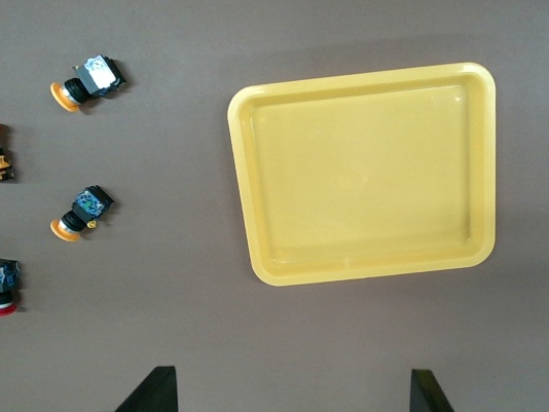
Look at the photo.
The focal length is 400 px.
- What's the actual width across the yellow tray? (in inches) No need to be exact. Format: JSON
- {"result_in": 13}
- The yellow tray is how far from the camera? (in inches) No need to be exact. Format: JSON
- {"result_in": 20}
